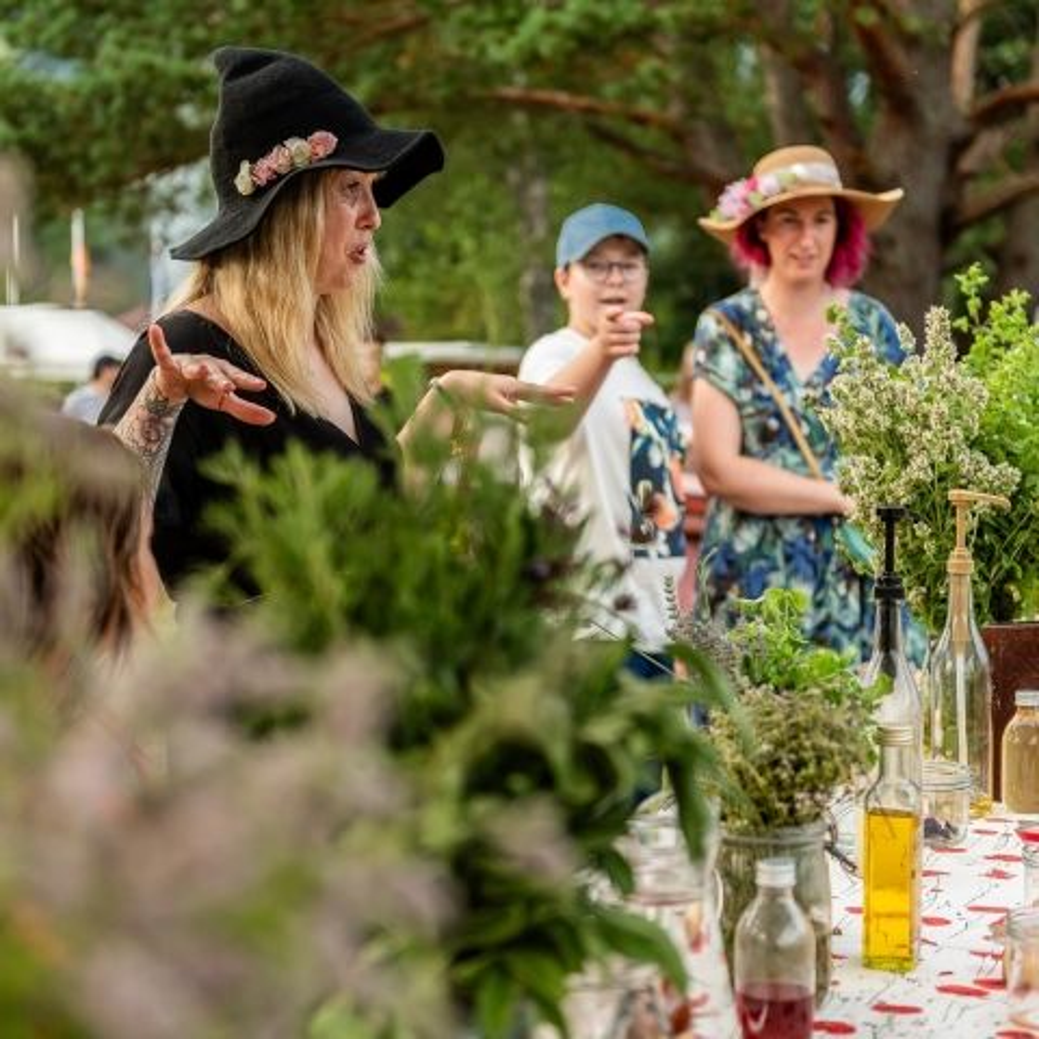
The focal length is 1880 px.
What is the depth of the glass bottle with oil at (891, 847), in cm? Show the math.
Edges: (894, 722), (888, 971)
True size: about 25.4 cm
Size in the image = sqrt((894 - 888)^2 + (971 - 722)^2) = 249 px
Distance from the camera = focal length * true size / size in the image = 1880 * 25.4 / 249 = 191.8 cm
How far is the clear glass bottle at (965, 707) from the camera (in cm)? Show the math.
Edges: (971, 579), (971, 805)
True size: about 31.1 cm
Size in the image = 805 - 579 = 226 px
Distance from the camera = focal length * true size / size in the image = 1880 * 31.1 / 226 = 258.7 cm
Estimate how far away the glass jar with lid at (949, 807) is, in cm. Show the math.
Edges: (947, 760), (947, 845)
True size: about 10.8 cm
Size in the image = 845 - 760 = 85 px
Distance from the camera = focal length * true size / size in the image = 1880 * 10.8 / 85 = 238.9 cm
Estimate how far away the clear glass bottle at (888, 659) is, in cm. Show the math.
Edges: (884, 505), (911, 778)
True size: about 32.7 cm
Size in the image = sqrt((911 - 884)^2 + (778 - 505)^2) = 274 px
Distance from the camera = focal length * true size / size in the image = 1880 * 32.7 / 274 = 224.4 cm
